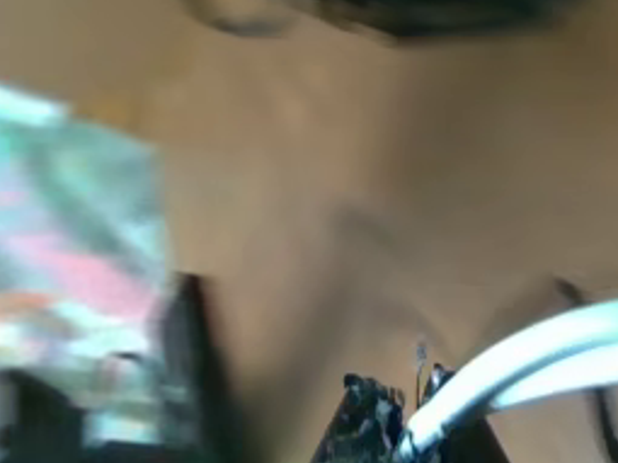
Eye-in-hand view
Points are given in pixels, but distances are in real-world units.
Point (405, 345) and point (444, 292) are 3.9 cm apart.
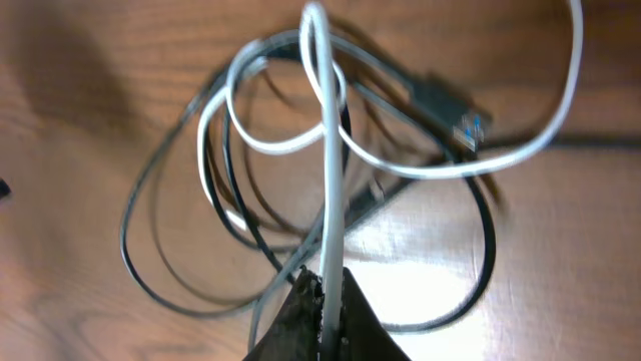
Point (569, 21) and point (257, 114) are 16.2 cm apart.
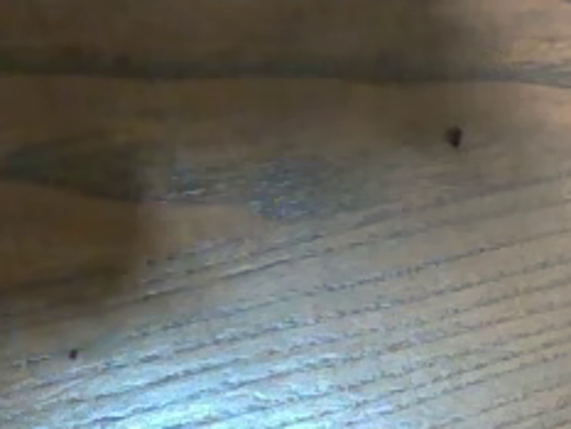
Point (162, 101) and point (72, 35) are 1.5 cm apart.
